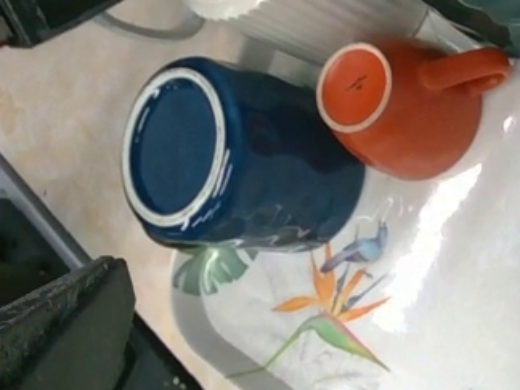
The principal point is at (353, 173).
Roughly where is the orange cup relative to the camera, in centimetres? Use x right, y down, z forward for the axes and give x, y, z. (1.7, -3.4, 27.7)
